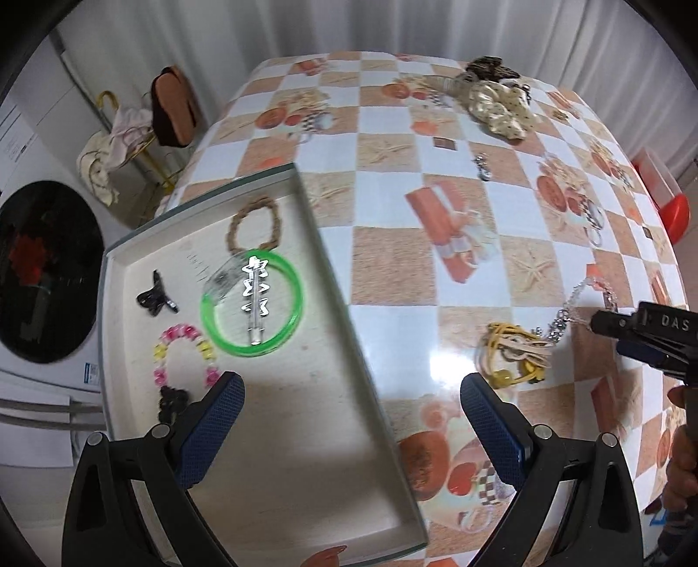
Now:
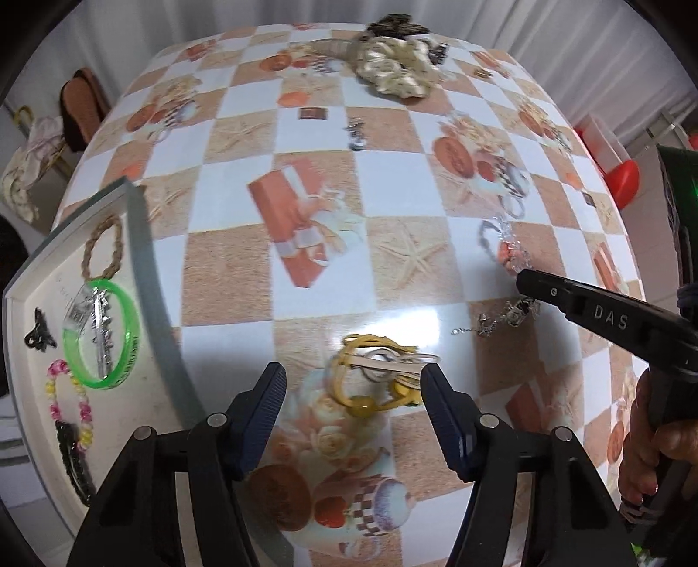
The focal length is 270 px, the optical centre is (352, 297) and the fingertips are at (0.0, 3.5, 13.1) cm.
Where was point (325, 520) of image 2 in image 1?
[455, 487]
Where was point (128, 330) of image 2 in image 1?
[296, 301]
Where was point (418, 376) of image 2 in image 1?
[542, 356]
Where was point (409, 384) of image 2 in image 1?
[535, 362]
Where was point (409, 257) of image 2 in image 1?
[530, 269]
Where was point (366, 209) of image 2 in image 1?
[498, 228]
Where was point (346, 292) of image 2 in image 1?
[490, 290]
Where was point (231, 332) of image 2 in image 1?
[400, 312]
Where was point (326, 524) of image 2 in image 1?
[454, 492]
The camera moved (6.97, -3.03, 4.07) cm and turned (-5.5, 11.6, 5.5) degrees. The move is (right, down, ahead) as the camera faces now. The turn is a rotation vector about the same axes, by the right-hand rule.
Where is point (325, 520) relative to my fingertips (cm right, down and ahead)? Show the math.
In image 1: (455, 487)
Lens distortion: too large to triangulate
Depth by eye ≈ 12.9 cm
Right of the camera ≈ -1.7 cm
Down from the camera ≈ 14.2 cm
Offset = (right, down, depth) − fingertips = (-1.7, 14.2, 12.9) − (0.0, 3.5, 13.1) = (-1.7, 10.7, -0.2) cm
Between the fingers? no
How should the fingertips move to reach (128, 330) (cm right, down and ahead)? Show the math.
In image 1: (296, 301)
Lens distortion: too large to triangulate
Depth by eye ≈ 12.8 cm
Right of the camera ≈ -14.4 cm
Down from the camera ≈ 2.1 cm
Offset = (right, down, depth) − fingertips = (-14.4, 2.1, 12.8) − (0.0, 3.5, 13.1) = (-14.4, -1.4, -0.3) cm
Between the fingers? no
